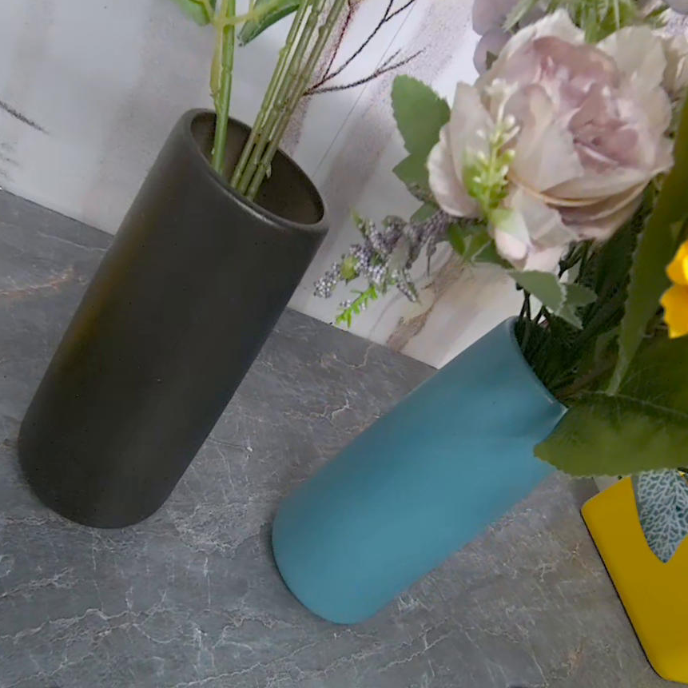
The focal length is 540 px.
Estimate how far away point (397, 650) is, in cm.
39.2
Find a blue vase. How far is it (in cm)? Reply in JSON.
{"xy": [439, 467], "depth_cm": 28.2}
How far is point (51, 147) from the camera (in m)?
0.453
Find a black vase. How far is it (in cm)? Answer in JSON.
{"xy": [204, 264], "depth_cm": 20.8}
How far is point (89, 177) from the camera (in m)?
0.475
